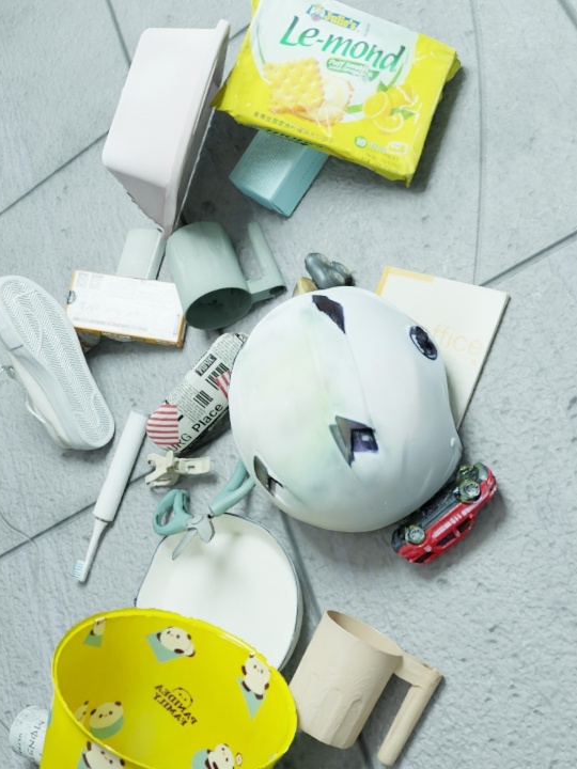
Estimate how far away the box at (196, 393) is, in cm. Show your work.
Edge pixels: (246, 335), (153, 444)
True size ~ 16.3 cm
Apparent size = sqrt((246 - 153)**2 + (444 - 335)**2) = 143 px
Focal length ~ 980 px
Distance = focal length * true size / apparent size = 980 * 16.3 / 143 = 111.7 cm
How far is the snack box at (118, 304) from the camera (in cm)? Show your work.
Edge pixels: (65, 307), (185, 322)
True size ~ 15.1 cm
Apparent size = sqrt((185 - 65)**2 + (322 - 307)**2) = 121 px
Distance = focal length * true size / apparent size = 980 * 15.1 / 121 = 122.3 cm
